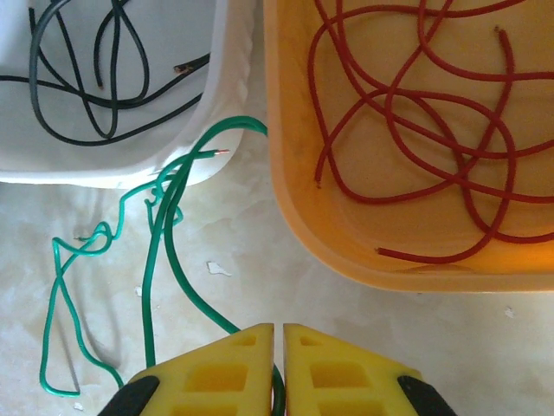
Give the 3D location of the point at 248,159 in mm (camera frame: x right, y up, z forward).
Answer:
(-18, 32, 209)

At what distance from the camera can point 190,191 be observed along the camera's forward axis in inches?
8.49

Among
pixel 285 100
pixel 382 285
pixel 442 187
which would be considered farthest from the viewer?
pixel 442 187

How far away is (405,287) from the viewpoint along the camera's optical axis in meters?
0.116

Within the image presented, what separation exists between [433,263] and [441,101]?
8.6 cm

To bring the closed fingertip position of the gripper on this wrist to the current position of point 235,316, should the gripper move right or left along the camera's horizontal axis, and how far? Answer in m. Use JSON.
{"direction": "left", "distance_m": 0.024}

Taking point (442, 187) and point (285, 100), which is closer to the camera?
point (285, 100)

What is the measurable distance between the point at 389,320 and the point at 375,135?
0.321ft

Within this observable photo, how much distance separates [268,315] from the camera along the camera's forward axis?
0.190 m

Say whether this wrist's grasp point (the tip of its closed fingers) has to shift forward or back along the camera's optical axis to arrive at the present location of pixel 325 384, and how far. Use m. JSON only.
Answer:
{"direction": "back", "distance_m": 0.022}

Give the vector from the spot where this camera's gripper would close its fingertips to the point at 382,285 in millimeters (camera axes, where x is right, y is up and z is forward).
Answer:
(36, 10, 25)

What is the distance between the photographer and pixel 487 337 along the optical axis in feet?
0.526

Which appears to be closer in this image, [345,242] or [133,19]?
[345,242]

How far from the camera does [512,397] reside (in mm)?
154

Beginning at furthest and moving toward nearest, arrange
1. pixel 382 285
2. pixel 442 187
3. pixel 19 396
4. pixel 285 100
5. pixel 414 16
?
pixel 19 396 → pixel 414 16 → pixel 442 187 → pixel 285 100 → pixel 382 285

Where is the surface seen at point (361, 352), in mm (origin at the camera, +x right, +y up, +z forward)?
(18, -30, 73)

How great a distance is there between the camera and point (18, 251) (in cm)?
24.5

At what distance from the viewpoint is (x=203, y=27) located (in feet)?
0.756

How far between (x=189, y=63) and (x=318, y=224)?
0.495ft

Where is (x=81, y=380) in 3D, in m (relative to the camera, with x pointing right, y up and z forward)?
(-0.124, -0.107, 0.213)

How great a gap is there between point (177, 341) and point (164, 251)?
0.180 ft

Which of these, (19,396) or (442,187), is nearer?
(442,187)

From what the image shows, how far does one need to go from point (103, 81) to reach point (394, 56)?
0.660ft

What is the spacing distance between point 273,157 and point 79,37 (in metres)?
0.224

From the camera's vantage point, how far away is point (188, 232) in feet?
0.693

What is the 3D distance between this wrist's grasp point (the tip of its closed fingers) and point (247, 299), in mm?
104

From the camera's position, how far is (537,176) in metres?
0.161
